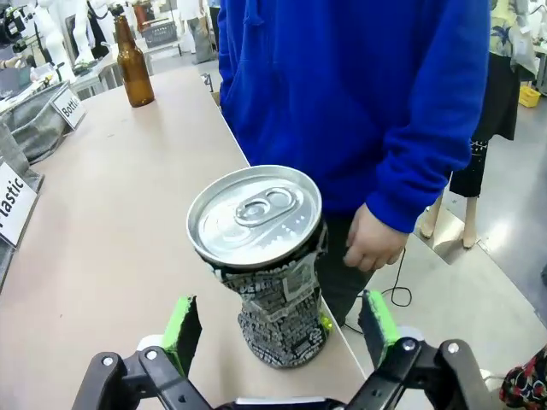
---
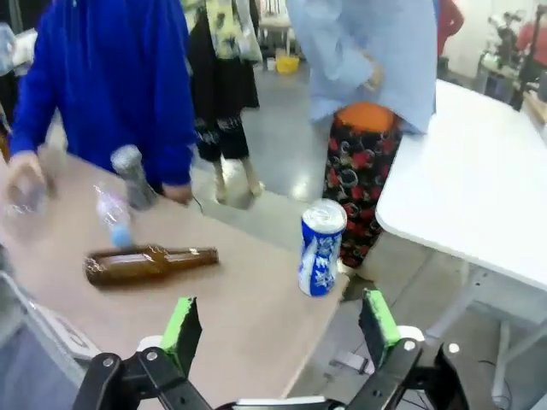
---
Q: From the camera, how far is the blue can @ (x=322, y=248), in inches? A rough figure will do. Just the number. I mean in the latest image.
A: 14
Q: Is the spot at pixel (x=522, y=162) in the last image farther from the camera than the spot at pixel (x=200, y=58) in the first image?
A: Nope
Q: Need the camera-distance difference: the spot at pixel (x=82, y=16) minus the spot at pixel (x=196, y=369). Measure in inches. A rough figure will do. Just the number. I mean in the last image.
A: 7
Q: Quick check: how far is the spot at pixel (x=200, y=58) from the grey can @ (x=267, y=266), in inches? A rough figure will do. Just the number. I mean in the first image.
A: 200
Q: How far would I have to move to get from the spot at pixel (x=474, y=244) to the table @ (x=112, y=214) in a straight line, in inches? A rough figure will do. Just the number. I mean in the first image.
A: 62
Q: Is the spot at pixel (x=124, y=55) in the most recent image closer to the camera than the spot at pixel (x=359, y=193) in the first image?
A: Nope
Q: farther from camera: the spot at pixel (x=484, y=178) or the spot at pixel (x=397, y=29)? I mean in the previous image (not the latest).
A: spot at pixel (x=484, y=178)
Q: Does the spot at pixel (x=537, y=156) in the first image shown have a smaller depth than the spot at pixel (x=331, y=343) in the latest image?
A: Nope
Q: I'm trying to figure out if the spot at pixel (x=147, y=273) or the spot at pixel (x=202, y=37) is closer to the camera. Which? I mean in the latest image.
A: spot at pixel (x=147, y=273)
